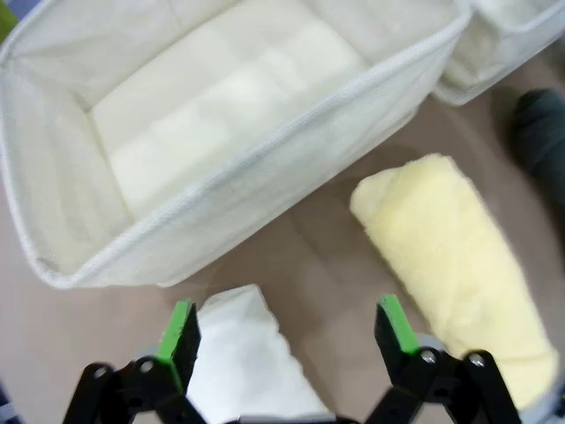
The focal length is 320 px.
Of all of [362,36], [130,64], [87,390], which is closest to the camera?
[87,390]

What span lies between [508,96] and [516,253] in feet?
0.538

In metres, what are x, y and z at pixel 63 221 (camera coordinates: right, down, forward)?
(-0.144, 0.003, 0.176)

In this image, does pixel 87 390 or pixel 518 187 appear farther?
pixel 518 187

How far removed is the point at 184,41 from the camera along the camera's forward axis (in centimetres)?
28.9

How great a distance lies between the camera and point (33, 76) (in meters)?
0.198

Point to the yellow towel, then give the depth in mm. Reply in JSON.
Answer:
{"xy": [459, 266], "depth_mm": 186}

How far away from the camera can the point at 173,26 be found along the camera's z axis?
0.860ft

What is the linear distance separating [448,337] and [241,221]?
172mm

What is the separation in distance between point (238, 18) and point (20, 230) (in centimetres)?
28.1

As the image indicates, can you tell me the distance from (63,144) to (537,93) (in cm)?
41.5

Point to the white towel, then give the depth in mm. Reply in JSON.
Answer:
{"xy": [239, 362], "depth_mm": 188}

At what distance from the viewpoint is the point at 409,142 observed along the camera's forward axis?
0.264 metres

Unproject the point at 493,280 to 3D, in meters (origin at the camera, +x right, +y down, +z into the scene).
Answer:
(0.143, 0.043, 0.180)

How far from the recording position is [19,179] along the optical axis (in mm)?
147

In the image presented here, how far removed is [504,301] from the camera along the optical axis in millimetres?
177

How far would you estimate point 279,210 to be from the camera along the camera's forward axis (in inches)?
9.73

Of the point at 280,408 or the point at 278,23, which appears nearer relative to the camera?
the point at 280,408

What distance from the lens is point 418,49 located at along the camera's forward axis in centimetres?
12.9
